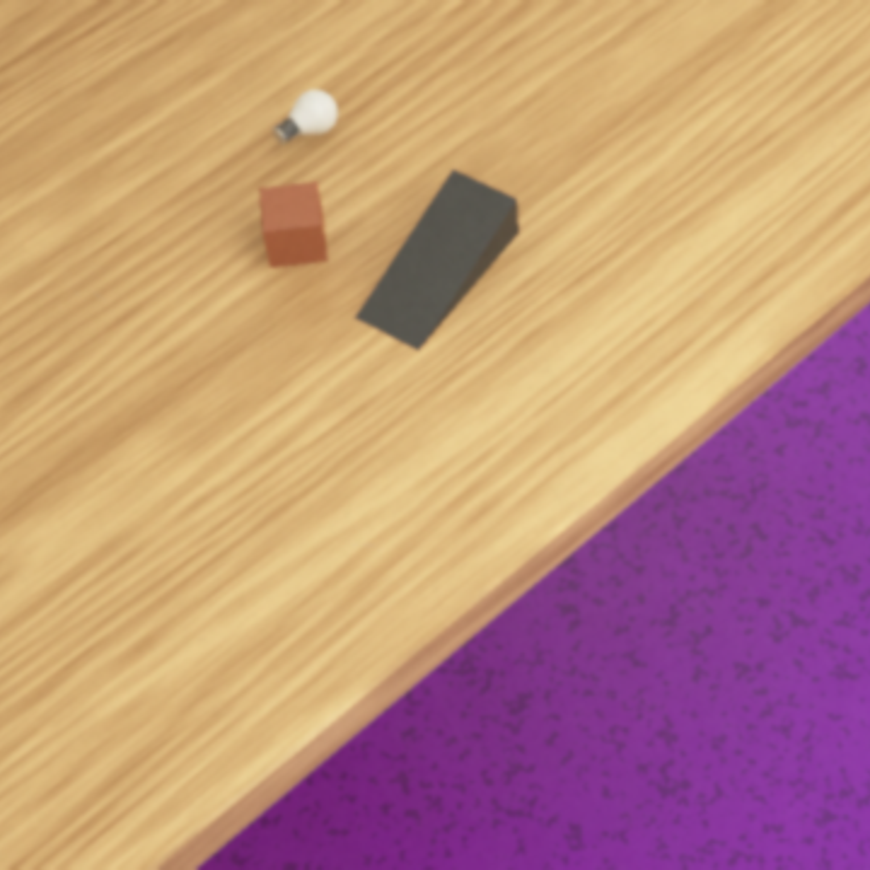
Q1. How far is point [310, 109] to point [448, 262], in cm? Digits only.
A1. 13.2

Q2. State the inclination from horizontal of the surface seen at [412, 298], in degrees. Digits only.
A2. 16

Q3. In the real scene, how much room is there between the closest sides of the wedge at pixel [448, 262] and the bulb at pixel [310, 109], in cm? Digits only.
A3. 8.7

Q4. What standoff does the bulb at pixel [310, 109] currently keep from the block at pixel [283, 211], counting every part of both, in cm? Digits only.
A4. 5.0

